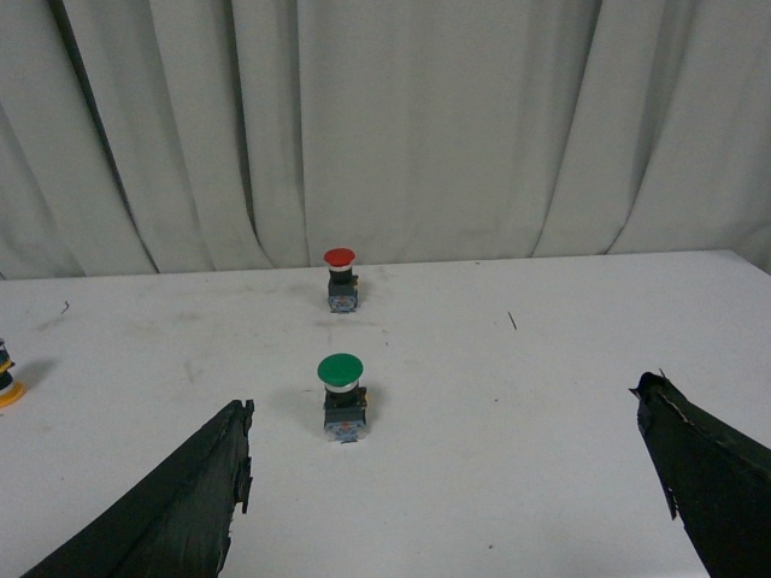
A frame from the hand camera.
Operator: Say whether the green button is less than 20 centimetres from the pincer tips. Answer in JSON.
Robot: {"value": false}
